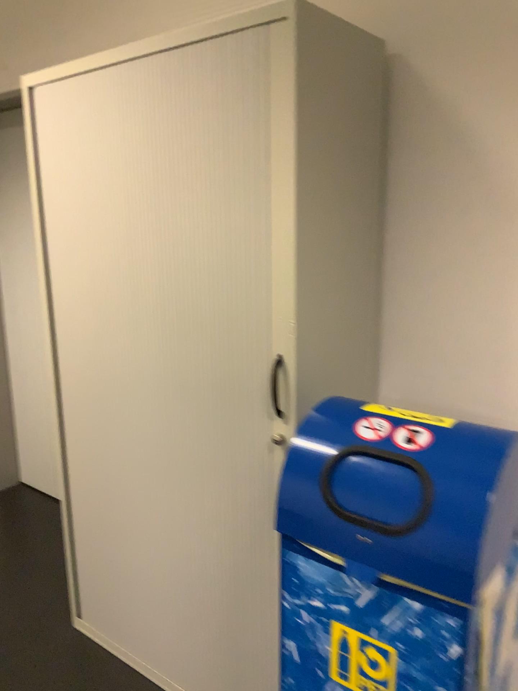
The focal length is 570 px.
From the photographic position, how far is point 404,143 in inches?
58.4

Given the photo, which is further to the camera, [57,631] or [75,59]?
[57,631]

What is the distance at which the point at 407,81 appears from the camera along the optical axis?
1.46 meters

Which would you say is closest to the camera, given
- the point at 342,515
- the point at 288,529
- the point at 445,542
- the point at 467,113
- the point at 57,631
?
the point at 445,542

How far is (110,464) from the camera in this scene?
1797mm

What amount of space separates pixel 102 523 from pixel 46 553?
855mm

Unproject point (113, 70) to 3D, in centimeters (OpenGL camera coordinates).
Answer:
(-37, 69, -148)

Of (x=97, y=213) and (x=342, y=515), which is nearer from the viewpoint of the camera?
(x=342, y=515)

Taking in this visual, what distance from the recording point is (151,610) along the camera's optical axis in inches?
70.7

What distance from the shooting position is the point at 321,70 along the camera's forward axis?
50.2 inches

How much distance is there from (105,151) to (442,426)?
44.3 inches

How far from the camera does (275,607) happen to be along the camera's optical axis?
1.42 meters

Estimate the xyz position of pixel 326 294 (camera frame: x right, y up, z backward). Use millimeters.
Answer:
(168, 107, -1407)

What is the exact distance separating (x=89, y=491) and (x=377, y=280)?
116 centimetres

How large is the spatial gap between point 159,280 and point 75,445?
0.72m

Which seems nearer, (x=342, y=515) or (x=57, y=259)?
(x=342, y=515)

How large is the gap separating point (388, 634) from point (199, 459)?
693mm

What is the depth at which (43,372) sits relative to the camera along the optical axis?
2838 mm

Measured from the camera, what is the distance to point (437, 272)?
149cm

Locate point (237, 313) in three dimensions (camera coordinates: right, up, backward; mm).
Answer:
(-49, 59, -1368)

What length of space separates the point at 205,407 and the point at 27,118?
1.04m

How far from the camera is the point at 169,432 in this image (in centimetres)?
159

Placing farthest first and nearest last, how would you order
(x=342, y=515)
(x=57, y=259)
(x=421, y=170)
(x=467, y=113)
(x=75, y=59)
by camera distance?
1. (x=57, y=259)
2. (x=75, y=59)
3. (x=421, y=170)
4. (x=467, y=113)
5. (x=342, y=515)
